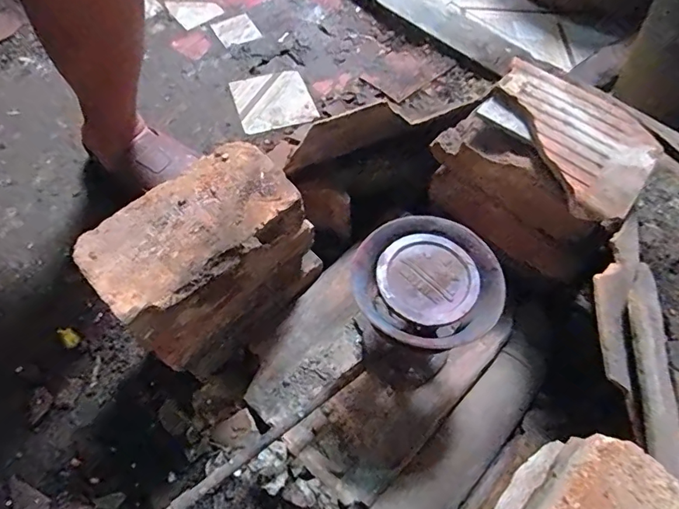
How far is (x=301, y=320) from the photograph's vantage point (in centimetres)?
53.8

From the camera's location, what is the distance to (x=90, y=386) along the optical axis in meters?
0.55

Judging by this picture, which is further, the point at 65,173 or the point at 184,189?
the point at 65,173

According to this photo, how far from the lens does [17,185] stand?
0.71m

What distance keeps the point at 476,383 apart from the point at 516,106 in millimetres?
290

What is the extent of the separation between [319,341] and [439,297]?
0.603 feet

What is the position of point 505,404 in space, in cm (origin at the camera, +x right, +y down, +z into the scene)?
(17.3, 15.6, 48.5)

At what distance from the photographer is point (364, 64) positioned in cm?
85.7

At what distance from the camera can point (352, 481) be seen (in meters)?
0.46

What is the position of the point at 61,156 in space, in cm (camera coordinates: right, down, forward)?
(-43.9, -15.4, 73.6)

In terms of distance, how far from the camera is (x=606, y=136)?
0.45m

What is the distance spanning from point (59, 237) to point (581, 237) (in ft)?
2.19

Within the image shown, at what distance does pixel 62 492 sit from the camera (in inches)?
19.33

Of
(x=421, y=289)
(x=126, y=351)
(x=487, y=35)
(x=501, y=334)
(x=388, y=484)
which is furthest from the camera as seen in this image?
(x=487, y=35)

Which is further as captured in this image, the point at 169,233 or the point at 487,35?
the point at 487,35

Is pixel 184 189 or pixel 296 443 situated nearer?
pixel 184 189

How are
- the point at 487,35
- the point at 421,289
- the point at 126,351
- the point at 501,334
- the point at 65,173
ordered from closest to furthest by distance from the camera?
the point at 421,289
the point at 501,334
the point at 126,351
the point at 65,173
the point at 487,35

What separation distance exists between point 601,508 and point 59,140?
0.84 meters

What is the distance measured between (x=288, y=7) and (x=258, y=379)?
780 mm

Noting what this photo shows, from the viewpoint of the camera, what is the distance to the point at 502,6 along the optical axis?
3.736 feet

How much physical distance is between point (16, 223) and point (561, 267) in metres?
0.73

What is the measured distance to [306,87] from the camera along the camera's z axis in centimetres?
82.3

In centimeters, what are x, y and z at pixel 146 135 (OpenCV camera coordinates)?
(-27.3, -16.8, 65.8)
